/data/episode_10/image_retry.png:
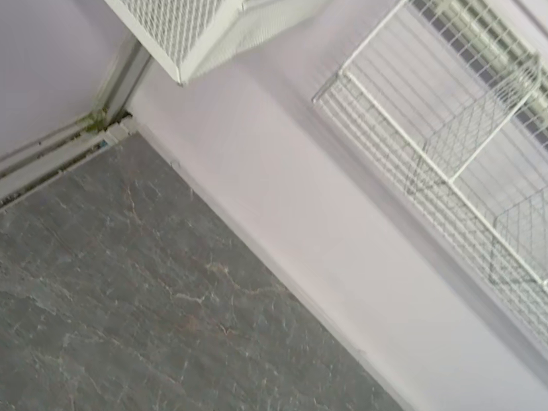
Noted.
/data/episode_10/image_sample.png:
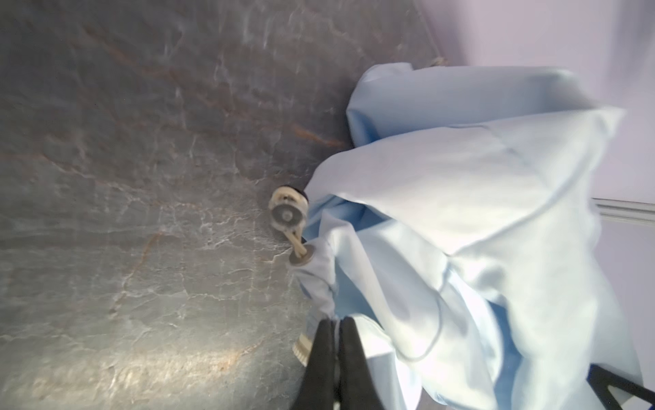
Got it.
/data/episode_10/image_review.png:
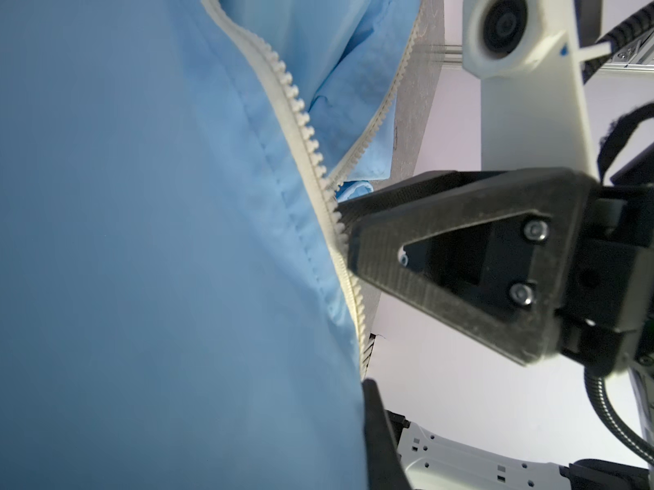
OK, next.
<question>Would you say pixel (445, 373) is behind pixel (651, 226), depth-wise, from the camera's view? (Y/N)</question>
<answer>Y</answer>
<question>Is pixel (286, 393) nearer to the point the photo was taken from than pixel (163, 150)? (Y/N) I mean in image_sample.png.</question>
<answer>N</answer>
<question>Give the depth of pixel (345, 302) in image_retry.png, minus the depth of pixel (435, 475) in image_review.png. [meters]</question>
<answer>0.341 m</answer>
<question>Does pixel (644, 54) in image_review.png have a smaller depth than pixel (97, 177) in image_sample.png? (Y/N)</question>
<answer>N</answer>
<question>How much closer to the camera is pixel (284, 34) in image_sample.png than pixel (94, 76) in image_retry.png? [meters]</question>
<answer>0.394 m</answer>
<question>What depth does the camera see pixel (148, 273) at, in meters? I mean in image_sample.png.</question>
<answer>0.129 m</answer>
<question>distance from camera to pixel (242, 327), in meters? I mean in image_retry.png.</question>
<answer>0.553 m</answer>
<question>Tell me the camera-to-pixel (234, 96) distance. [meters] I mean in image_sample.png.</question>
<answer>0.146 m</answer>
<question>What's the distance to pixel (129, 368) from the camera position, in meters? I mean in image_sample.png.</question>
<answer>0.130 m</answer>
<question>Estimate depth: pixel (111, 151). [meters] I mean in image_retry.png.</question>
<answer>0.569 m</answer>
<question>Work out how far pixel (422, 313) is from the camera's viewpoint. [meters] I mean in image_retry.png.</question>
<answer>0.627 m</answer>
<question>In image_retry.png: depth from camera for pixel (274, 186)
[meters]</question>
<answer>0.619 m</answer>
